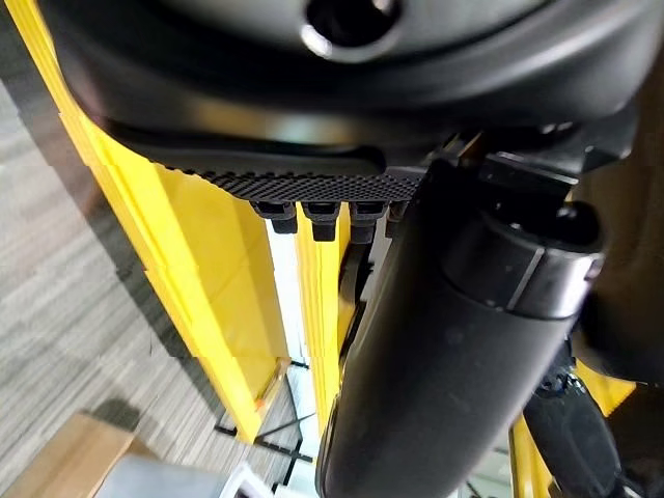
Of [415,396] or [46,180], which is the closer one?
[415,396]

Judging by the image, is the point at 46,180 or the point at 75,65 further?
the point at 46,180

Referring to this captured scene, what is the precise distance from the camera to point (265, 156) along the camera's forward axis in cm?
6.2

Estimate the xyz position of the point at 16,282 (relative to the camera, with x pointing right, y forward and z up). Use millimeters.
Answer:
(-624, 584, -37)

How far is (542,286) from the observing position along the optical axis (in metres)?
0.05

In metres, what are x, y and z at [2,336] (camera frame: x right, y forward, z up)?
(-0.649, 0.579, -0.139)

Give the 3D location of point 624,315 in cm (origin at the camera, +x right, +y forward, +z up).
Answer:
(16.8, 19.0, -3.2)

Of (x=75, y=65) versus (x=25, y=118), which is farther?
(x=25, y=118)

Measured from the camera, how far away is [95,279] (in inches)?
28.75

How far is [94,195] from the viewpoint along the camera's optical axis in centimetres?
69.2

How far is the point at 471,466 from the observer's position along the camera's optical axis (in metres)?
0.07

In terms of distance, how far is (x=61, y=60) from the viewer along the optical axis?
0.159 feet

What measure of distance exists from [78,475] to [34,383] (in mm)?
213

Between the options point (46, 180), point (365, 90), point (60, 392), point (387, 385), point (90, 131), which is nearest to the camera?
point (365, 90)

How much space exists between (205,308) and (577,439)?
0.82 metres

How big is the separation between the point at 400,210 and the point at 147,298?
0.94 metres

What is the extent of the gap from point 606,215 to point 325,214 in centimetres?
17.3

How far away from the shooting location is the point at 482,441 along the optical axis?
67 millimetres

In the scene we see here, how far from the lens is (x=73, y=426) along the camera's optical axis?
71.0 centimetres

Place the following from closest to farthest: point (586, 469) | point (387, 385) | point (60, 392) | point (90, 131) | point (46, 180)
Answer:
1. point (387, 385)
2. point (586, 469)
3. point (90, 131)
4. point (46, 180)
5. point (60, 392)

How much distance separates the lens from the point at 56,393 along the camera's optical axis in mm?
692

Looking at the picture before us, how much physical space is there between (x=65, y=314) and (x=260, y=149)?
872 millimetres

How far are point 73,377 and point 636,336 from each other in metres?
0.99
